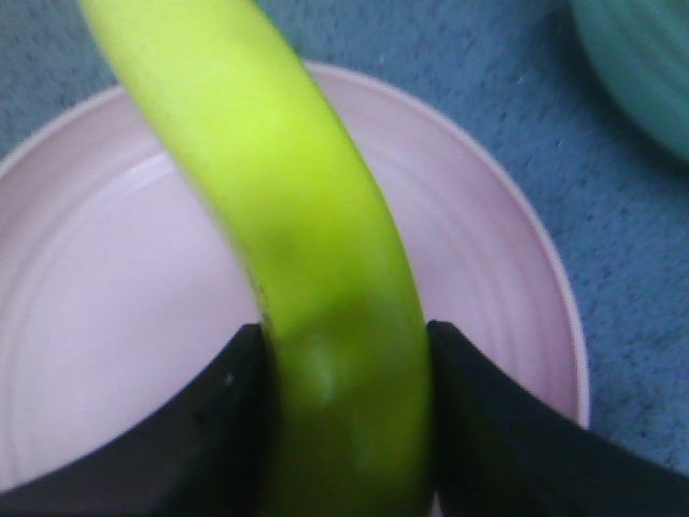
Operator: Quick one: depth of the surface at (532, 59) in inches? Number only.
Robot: 9.2
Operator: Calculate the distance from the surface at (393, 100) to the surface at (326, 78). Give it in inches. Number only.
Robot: 1.0
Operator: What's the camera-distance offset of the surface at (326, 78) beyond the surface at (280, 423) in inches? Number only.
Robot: 3.7
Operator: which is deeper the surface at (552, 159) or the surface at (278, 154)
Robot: surface at (552, 159)
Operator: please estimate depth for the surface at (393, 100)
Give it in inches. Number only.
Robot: 7.4
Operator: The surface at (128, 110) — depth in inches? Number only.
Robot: 7.5
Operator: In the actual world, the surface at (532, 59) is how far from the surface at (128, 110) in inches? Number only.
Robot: 6.6
